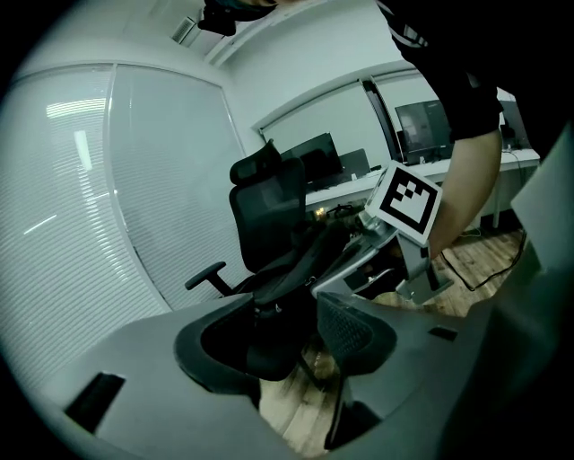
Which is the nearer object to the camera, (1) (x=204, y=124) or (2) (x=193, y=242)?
(2) (x=193, y=242)

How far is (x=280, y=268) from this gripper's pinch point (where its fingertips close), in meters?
0.135

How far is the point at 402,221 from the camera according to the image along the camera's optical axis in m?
0.107

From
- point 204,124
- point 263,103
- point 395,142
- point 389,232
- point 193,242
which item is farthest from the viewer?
point 263,103

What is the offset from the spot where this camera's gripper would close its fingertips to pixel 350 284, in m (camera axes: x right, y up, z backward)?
(0.065, -0.010, -0.031)

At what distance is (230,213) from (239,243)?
0.262 meters

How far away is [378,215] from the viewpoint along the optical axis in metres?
0.119

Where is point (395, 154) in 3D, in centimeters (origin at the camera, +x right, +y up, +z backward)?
(115.5, 79.1, -111.5)

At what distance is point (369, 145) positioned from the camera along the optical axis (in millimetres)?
1170

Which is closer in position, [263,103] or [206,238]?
[206,238]

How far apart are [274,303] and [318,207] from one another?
74.3 centimetres

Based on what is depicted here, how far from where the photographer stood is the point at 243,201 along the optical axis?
2.593 ft

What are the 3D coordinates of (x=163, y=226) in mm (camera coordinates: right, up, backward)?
(-724, 12, -634)

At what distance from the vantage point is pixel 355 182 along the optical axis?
3.180 ft

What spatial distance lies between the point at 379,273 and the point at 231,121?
1828mm

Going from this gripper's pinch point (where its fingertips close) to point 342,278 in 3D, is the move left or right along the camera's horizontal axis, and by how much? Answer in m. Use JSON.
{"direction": "right", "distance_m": 0.055}

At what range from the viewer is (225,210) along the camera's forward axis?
1.054 metres

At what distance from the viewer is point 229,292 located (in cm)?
72.4

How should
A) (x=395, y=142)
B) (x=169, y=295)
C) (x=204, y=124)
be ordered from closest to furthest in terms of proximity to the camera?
(x=169, y=295) → (x=204, y=124) → (x=395, y=142)

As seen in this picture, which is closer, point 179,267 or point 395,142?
point 179,267

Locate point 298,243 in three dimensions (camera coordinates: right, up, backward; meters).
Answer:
(0.021, -0.029, -0.258)

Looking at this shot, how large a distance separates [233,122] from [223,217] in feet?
3.753

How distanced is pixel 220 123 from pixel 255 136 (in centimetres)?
53.6

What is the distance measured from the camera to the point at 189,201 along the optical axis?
0.801 meters

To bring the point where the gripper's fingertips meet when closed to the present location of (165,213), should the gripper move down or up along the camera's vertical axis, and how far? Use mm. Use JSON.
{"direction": "up", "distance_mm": 147}

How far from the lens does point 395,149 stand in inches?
43.02

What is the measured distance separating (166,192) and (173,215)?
0.151 metres
